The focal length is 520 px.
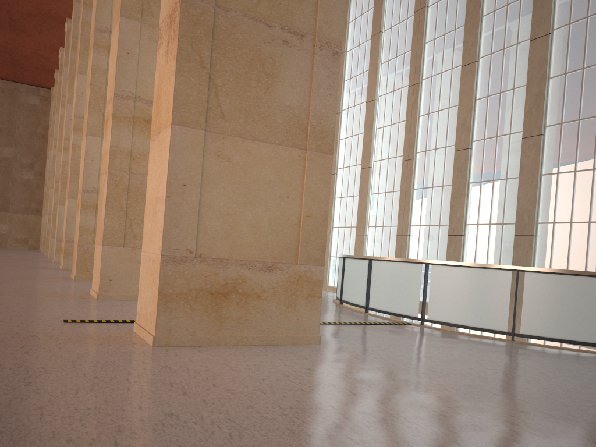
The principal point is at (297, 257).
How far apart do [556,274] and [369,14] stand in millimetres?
21077

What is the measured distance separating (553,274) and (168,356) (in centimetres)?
878

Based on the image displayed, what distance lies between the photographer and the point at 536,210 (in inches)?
701

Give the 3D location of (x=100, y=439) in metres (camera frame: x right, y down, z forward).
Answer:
(-1.59, 1.48, 4.17)

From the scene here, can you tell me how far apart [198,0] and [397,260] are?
872cm

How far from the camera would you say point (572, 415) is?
236 inches

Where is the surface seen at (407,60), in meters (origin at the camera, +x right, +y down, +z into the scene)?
(5.26, -9.44, 24.68)

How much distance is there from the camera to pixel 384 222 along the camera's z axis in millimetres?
25398

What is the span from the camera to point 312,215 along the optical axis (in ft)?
30.8

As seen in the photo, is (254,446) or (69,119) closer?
(254,446)

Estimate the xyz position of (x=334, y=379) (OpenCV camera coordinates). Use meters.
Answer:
(0.49, 1.63, 6.89)

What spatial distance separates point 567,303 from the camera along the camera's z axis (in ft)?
37.7

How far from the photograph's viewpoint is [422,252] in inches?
901

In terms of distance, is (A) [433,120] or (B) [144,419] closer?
(B) [144,419]

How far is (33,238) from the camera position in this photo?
55.2m

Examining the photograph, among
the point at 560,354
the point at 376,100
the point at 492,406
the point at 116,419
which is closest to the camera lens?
the point at 116,419

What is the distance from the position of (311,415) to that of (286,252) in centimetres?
431

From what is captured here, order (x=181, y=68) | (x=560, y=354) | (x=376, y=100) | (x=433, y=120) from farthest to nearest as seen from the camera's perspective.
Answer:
(x=376, y=100) > (x=433, y=120) > (x=560, y=354) > (x=181, y=68)

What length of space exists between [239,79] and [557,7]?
575 inches

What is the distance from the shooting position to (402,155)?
24.5 metres

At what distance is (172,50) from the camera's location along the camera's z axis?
836cm

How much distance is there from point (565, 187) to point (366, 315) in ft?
26.5
